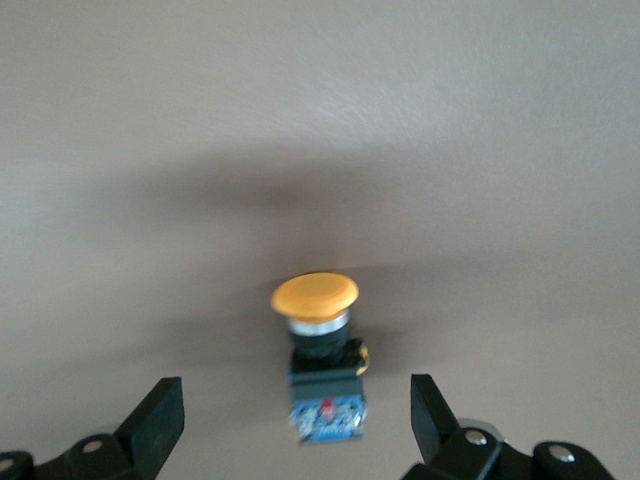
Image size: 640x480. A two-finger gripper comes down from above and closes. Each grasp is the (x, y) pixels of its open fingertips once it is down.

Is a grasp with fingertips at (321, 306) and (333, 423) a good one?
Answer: No

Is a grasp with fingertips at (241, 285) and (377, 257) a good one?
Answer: No

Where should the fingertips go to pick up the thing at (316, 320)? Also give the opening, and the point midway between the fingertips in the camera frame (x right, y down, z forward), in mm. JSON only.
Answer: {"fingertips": [[268, 358], [385, 345]], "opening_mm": 60, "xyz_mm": [2, 57, 198]}

